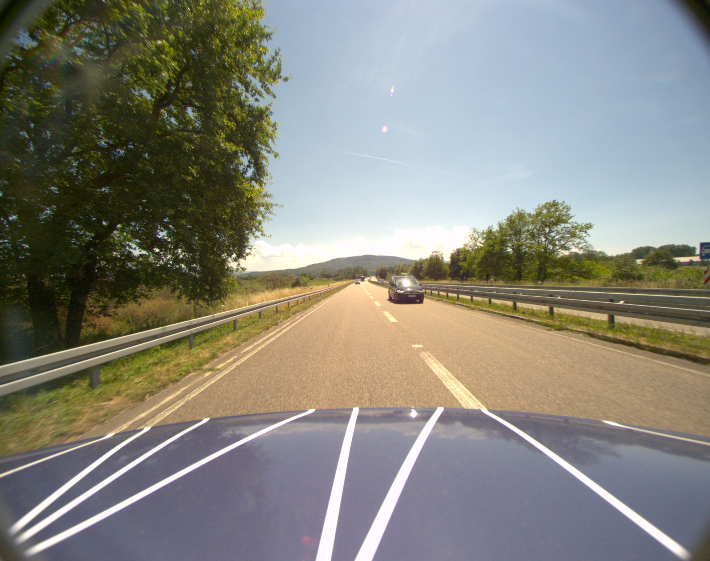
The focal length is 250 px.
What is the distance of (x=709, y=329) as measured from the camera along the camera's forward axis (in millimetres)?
4504

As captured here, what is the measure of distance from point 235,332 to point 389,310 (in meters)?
7.93

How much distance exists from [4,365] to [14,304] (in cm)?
517

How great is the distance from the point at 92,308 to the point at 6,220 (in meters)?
6.58

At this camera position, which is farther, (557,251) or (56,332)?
(557,251)

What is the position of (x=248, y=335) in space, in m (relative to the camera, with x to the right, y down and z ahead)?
(-3.19, 1.54, 7.36)

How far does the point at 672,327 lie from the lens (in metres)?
5.00

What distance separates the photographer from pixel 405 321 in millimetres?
9899

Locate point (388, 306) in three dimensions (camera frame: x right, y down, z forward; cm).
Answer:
(193, 141, 1511)

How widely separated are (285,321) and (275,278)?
4324cm

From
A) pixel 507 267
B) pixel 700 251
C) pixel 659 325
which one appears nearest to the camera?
pixel 659 325

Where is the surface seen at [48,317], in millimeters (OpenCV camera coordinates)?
(-11695, 1289, 9473)

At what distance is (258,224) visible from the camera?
10.8 metres

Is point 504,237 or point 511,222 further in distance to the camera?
point 504,237

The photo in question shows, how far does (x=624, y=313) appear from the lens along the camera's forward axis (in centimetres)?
585

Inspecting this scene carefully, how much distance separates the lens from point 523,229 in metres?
42.4

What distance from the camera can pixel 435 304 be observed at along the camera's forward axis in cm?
1560

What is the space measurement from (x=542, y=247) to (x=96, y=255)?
135ft

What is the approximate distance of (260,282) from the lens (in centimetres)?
5392

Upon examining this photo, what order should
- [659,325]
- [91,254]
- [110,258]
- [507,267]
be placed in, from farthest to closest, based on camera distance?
[507,267], [110,258], [91,254], [659,325]

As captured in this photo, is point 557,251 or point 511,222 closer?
point 557,251

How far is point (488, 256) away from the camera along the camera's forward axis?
42.1 metres

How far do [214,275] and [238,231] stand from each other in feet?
7.73
